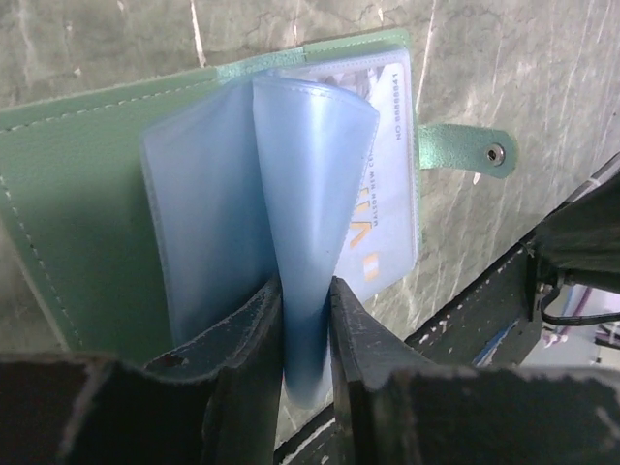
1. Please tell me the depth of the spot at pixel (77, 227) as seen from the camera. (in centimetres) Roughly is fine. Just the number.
10
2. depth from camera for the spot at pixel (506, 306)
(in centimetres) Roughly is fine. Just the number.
33
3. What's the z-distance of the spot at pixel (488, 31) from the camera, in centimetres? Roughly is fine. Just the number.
23
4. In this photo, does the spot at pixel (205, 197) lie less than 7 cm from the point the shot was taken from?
nope
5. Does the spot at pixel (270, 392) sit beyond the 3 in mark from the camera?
yep
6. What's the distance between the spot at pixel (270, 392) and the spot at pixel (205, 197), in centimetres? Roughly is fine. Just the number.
6
